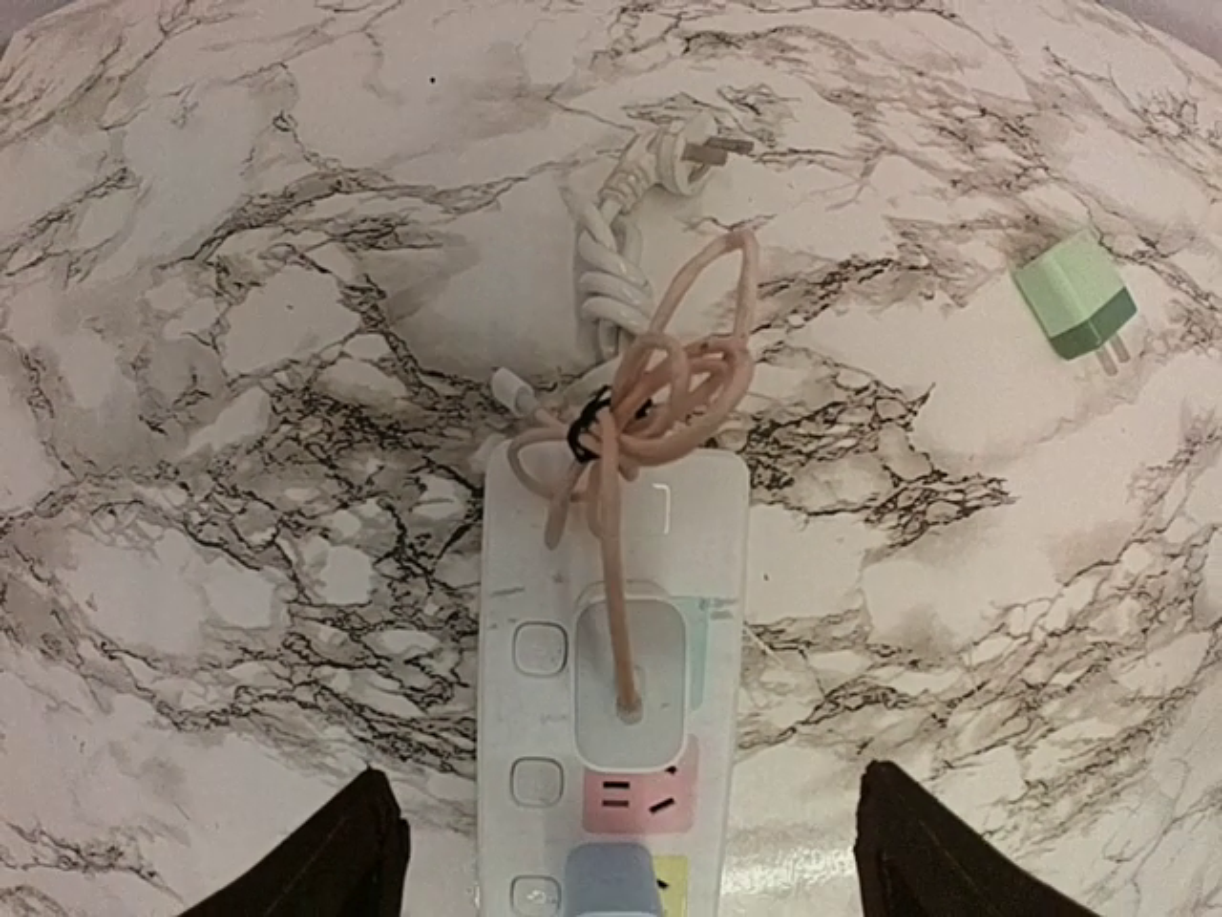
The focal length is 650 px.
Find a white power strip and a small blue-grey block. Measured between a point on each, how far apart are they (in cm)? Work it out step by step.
White power strip: pixel (583, 788), depth ≈ 17.8 cm
Small blue-grey block: pixel (608, 877), depth ≈ 15.5 cm
Gap across the image ≈ 1.9 cm
Depth gap = 17.8 − 15.5 = 2.3 cm
Total distance = √(gap across the image² + depth gap²) = √(1.9² + 2.3²) = 3.0 cm
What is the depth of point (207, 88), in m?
0.22
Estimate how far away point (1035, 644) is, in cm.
22.2
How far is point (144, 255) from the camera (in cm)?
21.5
